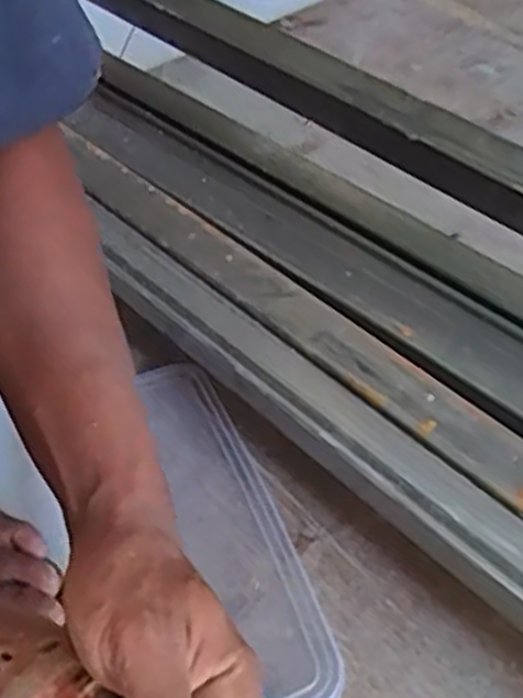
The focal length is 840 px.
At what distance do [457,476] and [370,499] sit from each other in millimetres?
47

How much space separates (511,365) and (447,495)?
0.12 m

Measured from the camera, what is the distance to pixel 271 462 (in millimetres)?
550

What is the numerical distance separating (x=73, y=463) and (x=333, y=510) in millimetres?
198

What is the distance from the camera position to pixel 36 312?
1.294 ft

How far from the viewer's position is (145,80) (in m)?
0.77

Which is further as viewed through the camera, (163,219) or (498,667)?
(163,219)

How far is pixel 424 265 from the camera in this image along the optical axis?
59.0 cm

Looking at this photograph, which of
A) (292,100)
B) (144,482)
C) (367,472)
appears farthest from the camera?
(292,100)

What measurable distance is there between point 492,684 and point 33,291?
30.6cm

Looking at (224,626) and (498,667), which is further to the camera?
(498,667)

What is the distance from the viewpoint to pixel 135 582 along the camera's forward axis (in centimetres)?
32.6

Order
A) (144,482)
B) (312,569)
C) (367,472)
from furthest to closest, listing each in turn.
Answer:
1. (312,569)
2. (367,472)
3. (144,482)

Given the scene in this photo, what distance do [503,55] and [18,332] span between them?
0.69m

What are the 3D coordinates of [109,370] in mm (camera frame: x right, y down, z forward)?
(-70, 10, 387)

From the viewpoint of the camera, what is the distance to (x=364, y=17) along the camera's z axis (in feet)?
3.16

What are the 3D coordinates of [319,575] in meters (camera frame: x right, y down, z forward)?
(0.034, 0.131, 0.495)

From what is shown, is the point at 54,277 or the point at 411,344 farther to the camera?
the point at 411,344

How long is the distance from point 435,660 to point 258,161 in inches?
16.06

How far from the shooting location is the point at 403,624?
46.8cm

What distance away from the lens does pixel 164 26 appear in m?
0.61

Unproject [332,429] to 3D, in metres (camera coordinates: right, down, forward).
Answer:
(0.039, 0.043, 0.457)

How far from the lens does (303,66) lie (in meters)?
0.55
